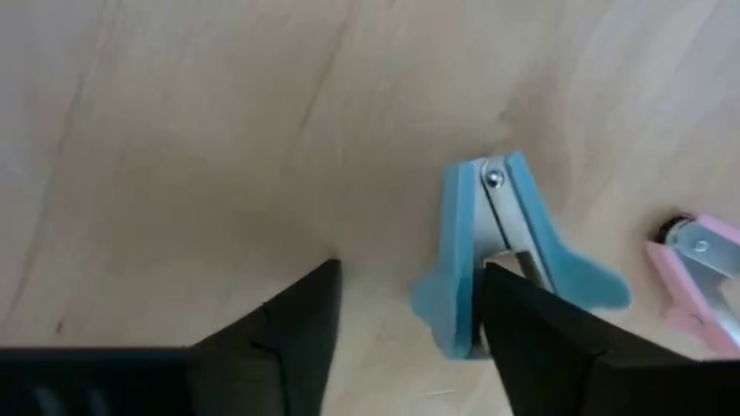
Q: Interpolating halfway from the pink stapler remover at (x=700, y=272) toward the pale blue stapler remover at (x=459, y=237), is the new point to the right or left of where you started?
A: left
Q: Rotate the picture 270 degrees clockwise. Does the pale blue stapler remover at (x=459, y=237) end up below or above the pink stapler remover at (x=700, y=272)?
A: below
